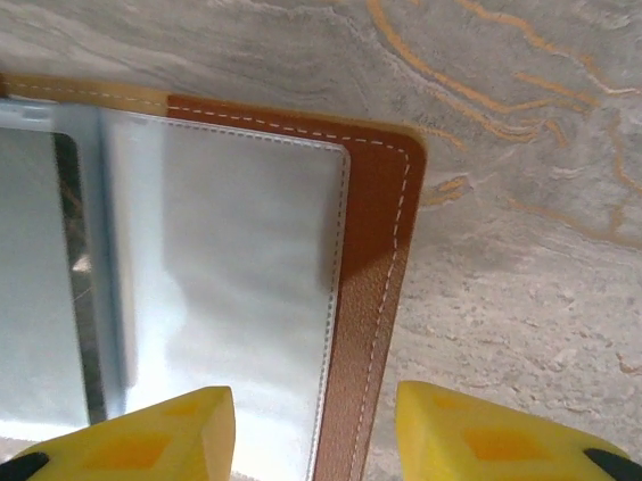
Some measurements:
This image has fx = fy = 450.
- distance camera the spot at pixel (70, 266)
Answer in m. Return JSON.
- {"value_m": 0.108}
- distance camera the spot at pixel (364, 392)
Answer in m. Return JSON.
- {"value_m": 0.140}
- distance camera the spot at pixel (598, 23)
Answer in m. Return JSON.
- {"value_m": 0.103}
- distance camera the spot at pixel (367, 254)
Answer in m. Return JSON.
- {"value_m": 0.122}
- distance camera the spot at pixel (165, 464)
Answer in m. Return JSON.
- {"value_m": 0.061}
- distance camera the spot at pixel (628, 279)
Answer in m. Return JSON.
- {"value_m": 0.128}
